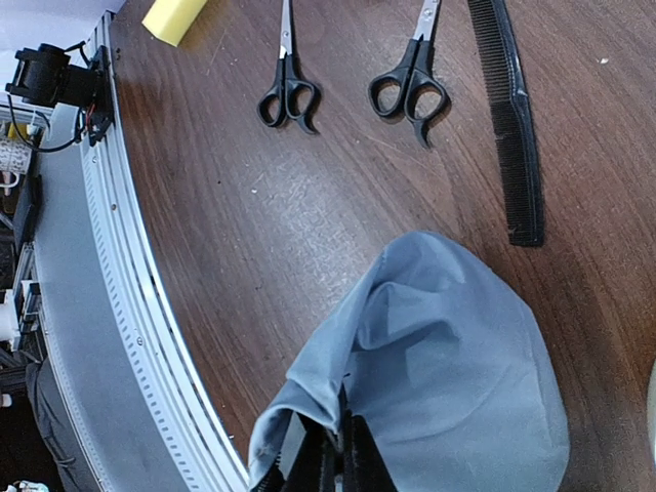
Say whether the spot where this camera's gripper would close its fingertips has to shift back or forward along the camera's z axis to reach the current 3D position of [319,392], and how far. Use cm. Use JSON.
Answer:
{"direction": "back", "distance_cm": 1.7}

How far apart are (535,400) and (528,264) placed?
75 mm

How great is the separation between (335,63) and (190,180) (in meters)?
0.17

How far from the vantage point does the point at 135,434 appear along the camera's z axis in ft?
1.25

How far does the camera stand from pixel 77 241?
0.46 m

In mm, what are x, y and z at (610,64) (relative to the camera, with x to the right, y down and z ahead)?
(168, -109, 144)

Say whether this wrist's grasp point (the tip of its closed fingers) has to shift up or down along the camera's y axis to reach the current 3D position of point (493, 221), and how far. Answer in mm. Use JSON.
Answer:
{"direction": "up", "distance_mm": 67}

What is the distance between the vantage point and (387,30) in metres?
0.21

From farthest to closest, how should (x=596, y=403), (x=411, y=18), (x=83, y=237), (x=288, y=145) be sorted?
(x=83, y=237) > (x=288, y=145) > (x=411, y=18) > (x=596, y=403)

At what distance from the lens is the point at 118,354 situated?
38.7 centimetres

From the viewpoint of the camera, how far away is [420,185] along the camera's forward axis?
0.678 ft

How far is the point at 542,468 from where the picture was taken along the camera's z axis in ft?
0.45

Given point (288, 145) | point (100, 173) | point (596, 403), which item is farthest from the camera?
point (100, 173)

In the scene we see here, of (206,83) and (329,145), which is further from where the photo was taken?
(206,83)

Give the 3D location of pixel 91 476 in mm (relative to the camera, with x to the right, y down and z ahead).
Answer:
(-576, 554, 558)

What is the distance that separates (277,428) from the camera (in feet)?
0.24

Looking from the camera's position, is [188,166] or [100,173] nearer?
[188,166]

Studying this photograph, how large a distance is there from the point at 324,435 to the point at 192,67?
1.205 ft

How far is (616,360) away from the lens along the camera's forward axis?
147mm

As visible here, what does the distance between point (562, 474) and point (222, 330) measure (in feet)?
0.92

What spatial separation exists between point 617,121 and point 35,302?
100.9 centimetres

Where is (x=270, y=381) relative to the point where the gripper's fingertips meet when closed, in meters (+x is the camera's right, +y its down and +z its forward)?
(-0.053, 0.057, 0.172)

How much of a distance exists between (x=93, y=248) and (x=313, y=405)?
48.3 centimetres

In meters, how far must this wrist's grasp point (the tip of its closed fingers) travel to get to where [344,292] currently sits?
0.14

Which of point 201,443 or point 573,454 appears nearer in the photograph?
point 573,454

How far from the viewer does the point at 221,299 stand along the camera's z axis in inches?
11.36

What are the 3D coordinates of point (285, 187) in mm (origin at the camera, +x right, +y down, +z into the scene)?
(-35, -42, 255)
